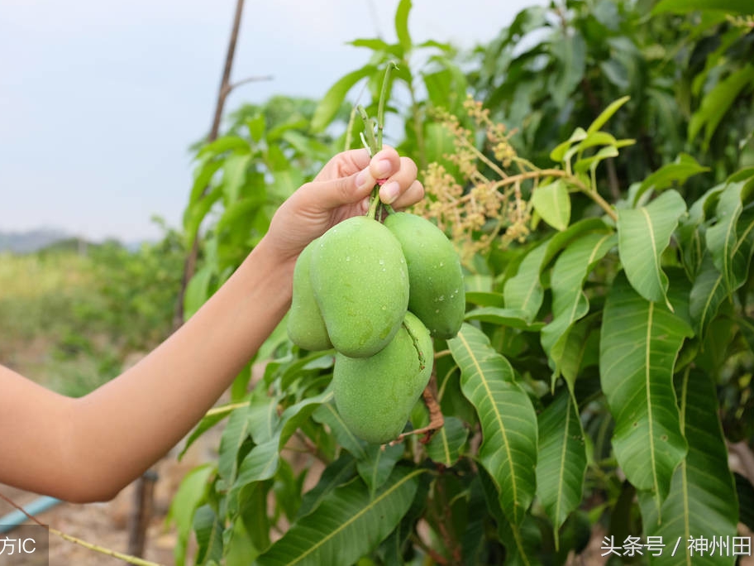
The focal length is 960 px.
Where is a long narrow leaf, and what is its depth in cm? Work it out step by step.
Location: (642, 386)
Edges: (620, 275), (657, 502)
Size in pixels = √((657 - 620)² + (502 - 275)²) = 230 px
Actual size ≈ 23.1 cm
Distance from the camera = focal length · actual size / size in pixels = 960 · 23.1 / 230 = 96.4 cm
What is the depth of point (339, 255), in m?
0.687
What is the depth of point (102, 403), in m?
1.000
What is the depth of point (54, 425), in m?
0.991
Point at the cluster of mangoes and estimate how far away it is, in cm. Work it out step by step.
Location: (377, 313)
Edges: (370, 442), (387, 216)
Size in pixels = √((387 - 370)² + (442 - 216)²) = 227 px
Actual size ≈ 16.8 cm
Distance from the camera = focal length · actual size / size in pixels = 960 · 16.8 / 227 = 71.0 cm
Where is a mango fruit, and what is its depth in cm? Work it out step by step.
Location: (359, 285)
Edges: (354, 217), (366, 356)
Size in pixels = √((366 - 354)² + (356 - 217)²) = 140 px
Actual size ≈ 9.9 cm
Distance from the camera = focal length · actual size / size in pixels = 960 · 9.9 / 140 = 67.9 cm
